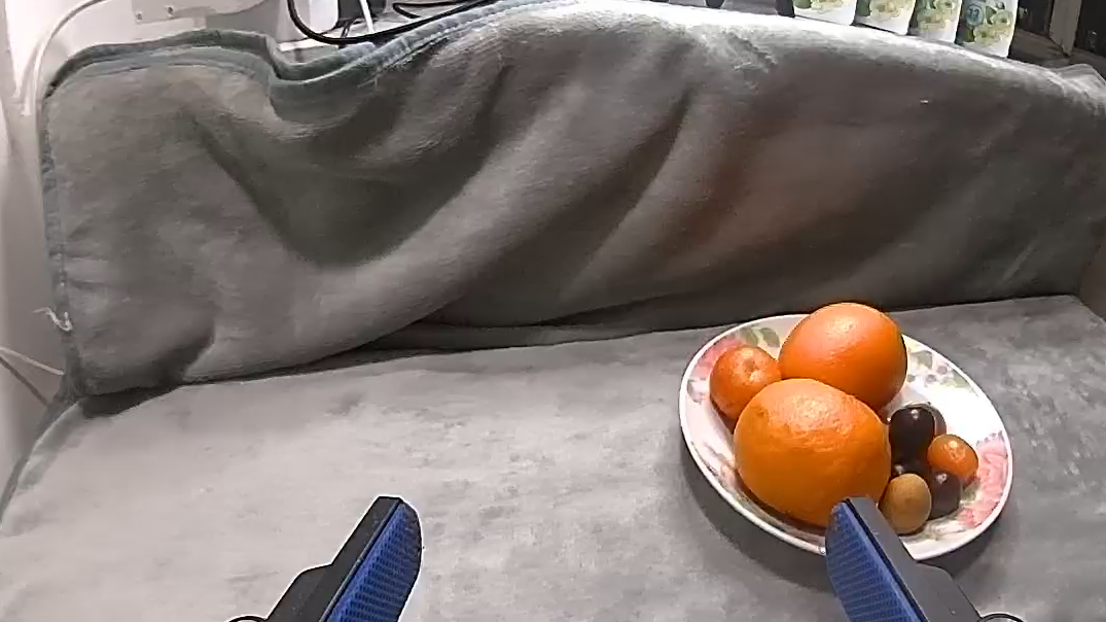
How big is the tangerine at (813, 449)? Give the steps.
Physical size ≈ 5.5 cm
Endpoints: (783, 511), (842, 391)
Apparent size = √((842 - 783)² + (511 - 391)²) = 134 px
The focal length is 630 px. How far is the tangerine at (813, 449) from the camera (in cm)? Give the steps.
Distance = focal length · physical size / apparent size = 630 · 5.5 / 134 = 25.9 cm
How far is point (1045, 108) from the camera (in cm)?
37.3
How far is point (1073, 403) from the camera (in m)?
0.36
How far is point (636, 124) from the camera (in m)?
0.33
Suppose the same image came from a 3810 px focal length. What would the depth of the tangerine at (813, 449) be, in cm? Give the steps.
Distance = focal length · physical size / apparent size = 3810 · 5.5 / 134 = 156.4 cm
